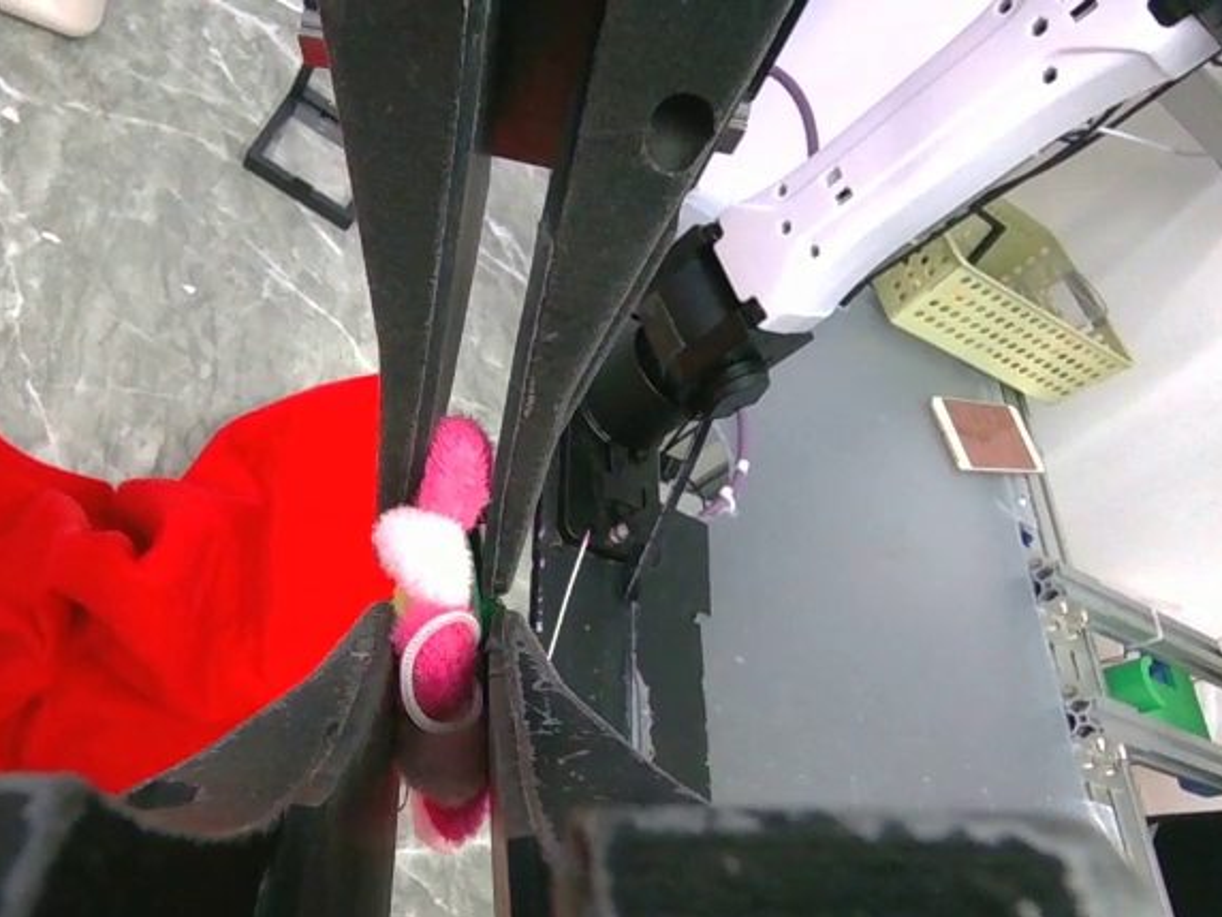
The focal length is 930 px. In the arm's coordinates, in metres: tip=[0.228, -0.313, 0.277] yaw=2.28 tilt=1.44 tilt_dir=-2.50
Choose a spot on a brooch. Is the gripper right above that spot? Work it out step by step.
Brooch: pixel (436, 561)
Going straight down, the gripper lands at: (143, 872)
Offset right in the picture ≈ -0.013 m, ignoring height (the point only appears right of the landing spot because of the viewpoint)
Offset up in the picture ≈ -0.001 m
Picture right, in the arm's axes = (cos(yaw), sin(yaw)) = (cos(2.28), sin(2.28)) = (-0.651, 0.759)
Picture up, in the arm's axes = (-sin(yaw), cos(yaw)) = (-0.759, -0.651)
Move = offset right · picture right + offset up · picture up = -0.013 · (-0.651, 0.759) + (-0.001) · (-0.759, -0.651) = (0.009, -0.009) m
Goal = tip + move = (0.228, -0.313) + (0.009, -0.009) = (0.237, -0.322) m
Length of the move = √(0.009² + (-0.009)²) = 0.013 m
Lined up (within 0.02 m)? 0.013 < 0.02, so yes
